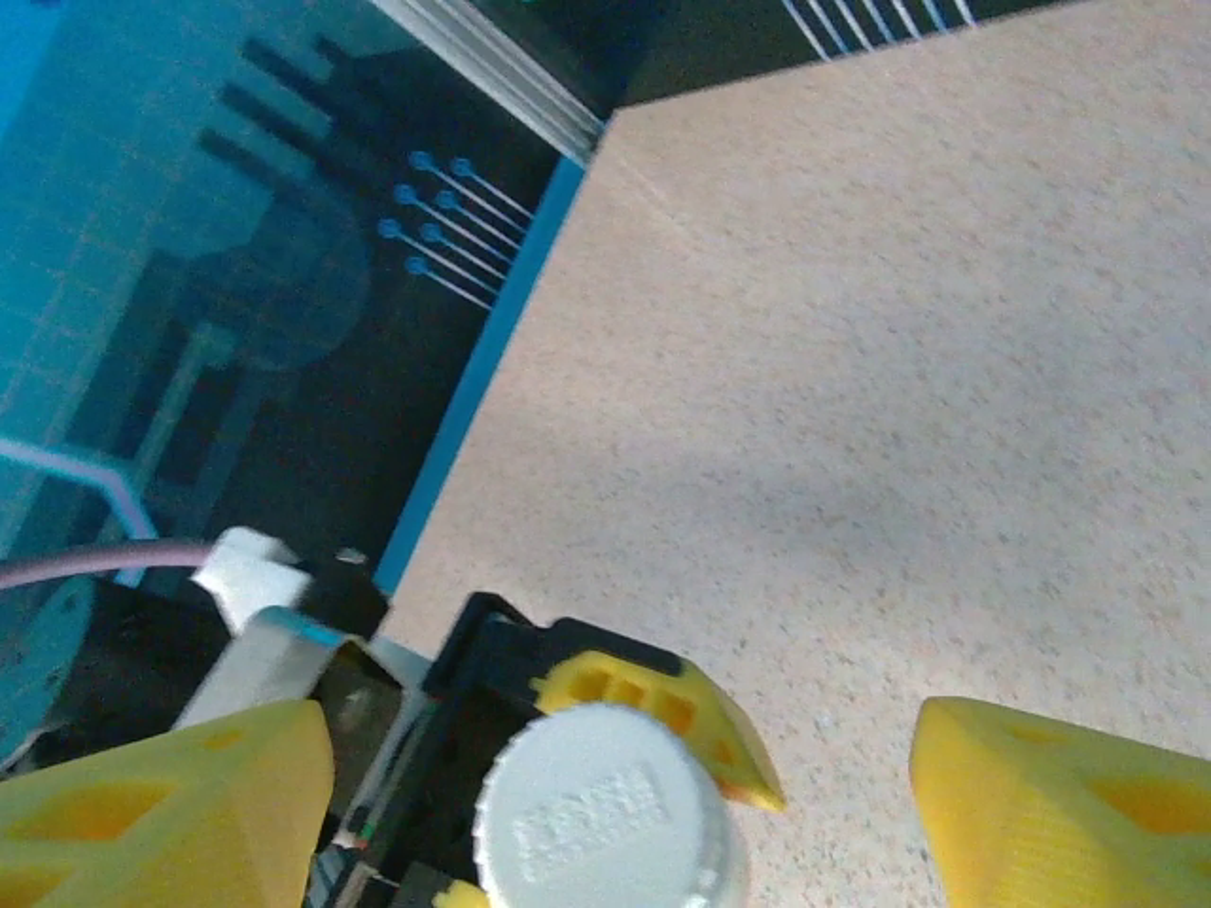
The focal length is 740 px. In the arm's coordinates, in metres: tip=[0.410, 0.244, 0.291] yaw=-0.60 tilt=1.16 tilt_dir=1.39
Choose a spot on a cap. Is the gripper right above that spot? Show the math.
Cap: pixel (606, 825)
Where the gripper would land: (1144, 839)
Gap right in the image ≈ -0.028 m
Gap up in the image ≈ -0.006 m
Image right, in the arm's axes = (cos(yaw), sin(yaw)) = (cos(-0.60), sin(-0.60)) = (0.825, -0.565)
Image up, in the arm's axes = (-sin(yaw), cos(yaw)) = (0.565, 0.825)
Move = gap right × image right + gap up × image up = -0.028 × (0.825, -0.565) + (-0.006) × (0.565, 0.825) = (-0.026, 0.011) m
New position = tip + move = (0.410, 0.244) + (-0.026, 0.011) = (0.384, 0.255) m
Distance to move = √((-0.026)² + 0.011²) = 0.028 m
Lined up (within 0.02 m)? 0.028 ≥ 0.02, so no
